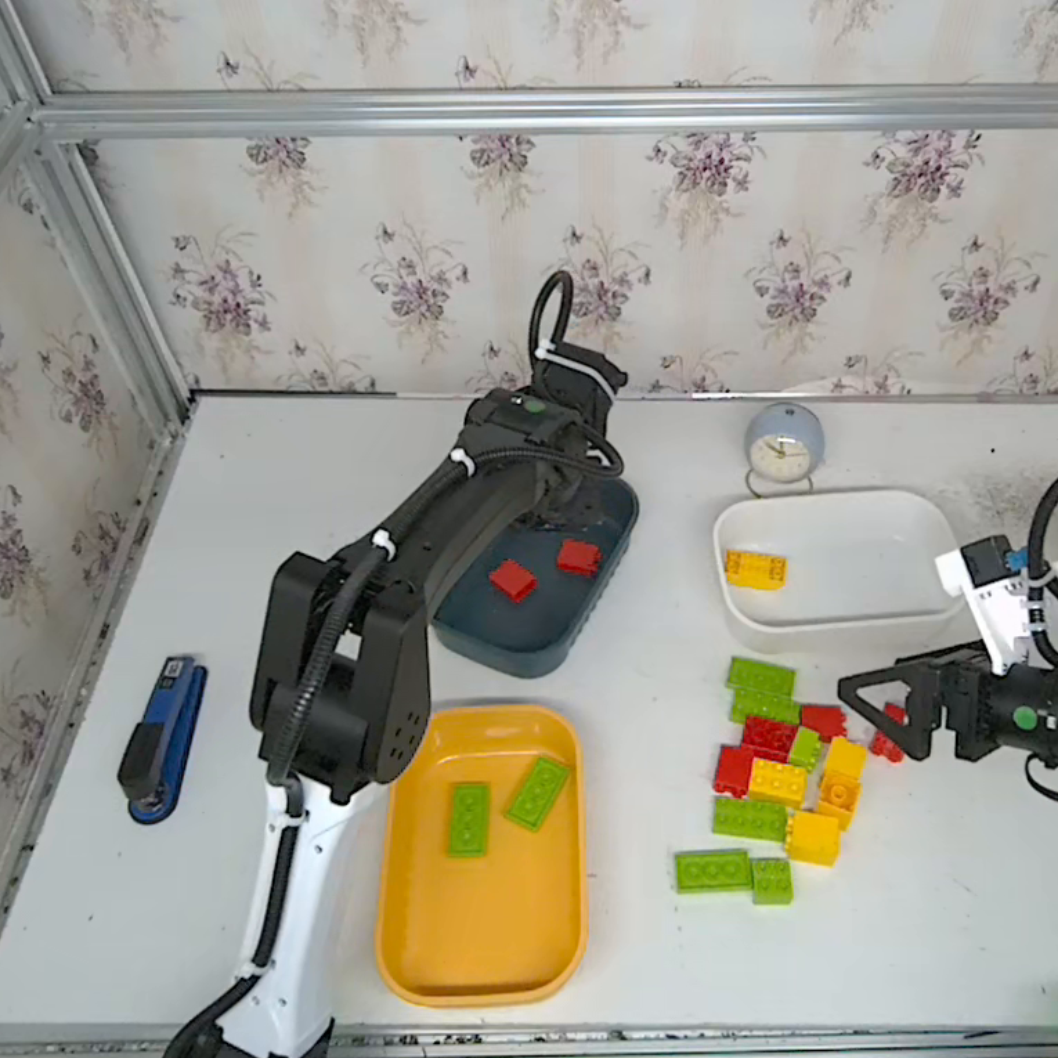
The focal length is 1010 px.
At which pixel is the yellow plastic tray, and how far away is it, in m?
(484, 816), 0.910 m
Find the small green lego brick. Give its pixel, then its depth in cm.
(775, 878), 85.1 cm
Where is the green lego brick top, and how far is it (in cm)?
(754, 689), 98.0 cm
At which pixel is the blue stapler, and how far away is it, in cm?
(152, 768), 89.2 cm
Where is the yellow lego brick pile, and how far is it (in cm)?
(812, 837), 86.5 cm
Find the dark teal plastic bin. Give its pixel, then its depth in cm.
(534, 600), 105.2 cm
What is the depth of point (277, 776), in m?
0.611
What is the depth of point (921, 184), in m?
1.101
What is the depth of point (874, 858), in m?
0.892
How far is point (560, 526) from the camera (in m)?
0.919
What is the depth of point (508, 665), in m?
0.992
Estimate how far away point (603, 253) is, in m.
1.159
